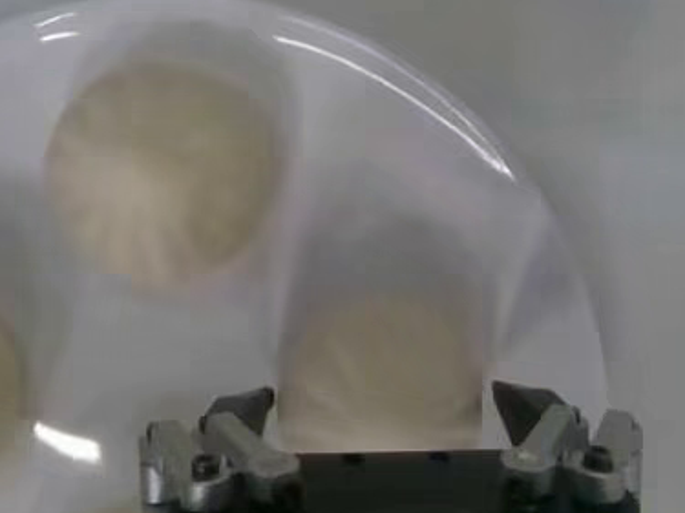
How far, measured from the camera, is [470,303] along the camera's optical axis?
247 mm

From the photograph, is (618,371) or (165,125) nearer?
(165,125)

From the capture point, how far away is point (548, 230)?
239mm

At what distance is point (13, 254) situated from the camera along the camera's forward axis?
0.23 metres

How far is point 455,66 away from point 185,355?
6.60 inches

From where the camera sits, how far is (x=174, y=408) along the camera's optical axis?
0.24 meters

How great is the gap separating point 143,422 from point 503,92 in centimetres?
20.5

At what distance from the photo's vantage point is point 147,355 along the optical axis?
237 millimetres

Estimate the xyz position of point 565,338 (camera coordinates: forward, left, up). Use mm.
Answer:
(241, -91, -34)

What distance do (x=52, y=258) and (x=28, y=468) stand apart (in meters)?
0.08

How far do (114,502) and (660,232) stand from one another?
0.846 ft

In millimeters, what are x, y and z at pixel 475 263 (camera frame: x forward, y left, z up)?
(246, -55, -3)

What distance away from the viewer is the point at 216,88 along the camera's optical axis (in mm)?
232

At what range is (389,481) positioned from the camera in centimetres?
14.9

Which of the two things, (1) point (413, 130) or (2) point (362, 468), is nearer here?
(2) point (362, 468)

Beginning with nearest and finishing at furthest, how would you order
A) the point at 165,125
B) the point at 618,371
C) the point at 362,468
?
the point at 362,468
the point at 165,125
the point at 618,371

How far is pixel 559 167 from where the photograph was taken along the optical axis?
10.47 inches

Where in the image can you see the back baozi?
(384, 371)
